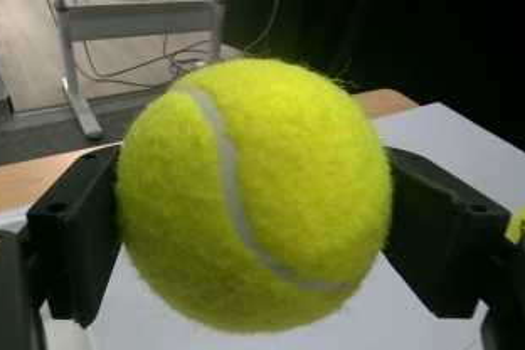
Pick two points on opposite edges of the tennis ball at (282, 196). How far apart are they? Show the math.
Physical span ~ 5.5 cm
Endpoints: (118, 196), (391, 196)
Span in pixels = 391 - 118 = 273 px
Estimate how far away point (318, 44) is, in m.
1.74
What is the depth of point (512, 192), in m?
0.48
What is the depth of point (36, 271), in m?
0.07
